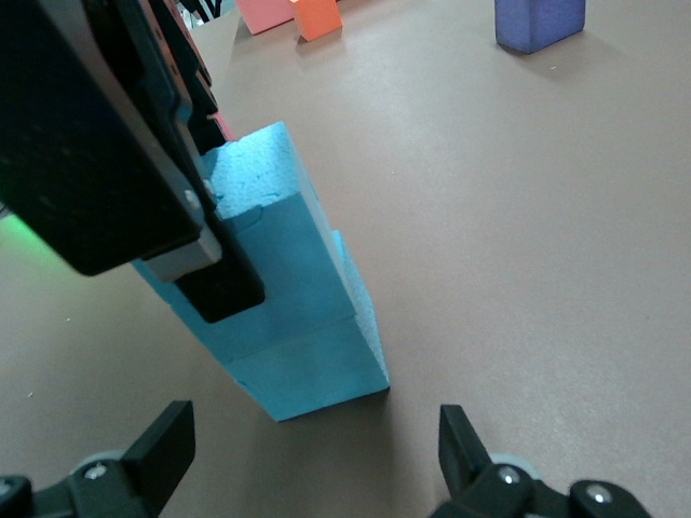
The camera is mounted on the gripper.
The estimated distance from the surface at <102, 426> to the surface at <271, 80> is four hundred ninety-five millimetres.
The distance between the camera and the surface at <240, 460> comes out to two hundred five millimetres.
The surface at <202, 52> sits eight hundred sixty-four millimetres from the camera.
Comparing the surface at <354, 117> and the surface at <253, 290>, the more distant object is the surface at <354, 117>.
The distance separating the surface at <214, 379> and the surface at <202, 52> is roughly eight hundred twenty-nine millimetres.
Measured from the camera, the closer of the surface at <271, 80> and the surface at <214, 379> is the surface at <214, 379>.
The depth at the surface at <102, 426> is two hundred forty-eight millimetres.
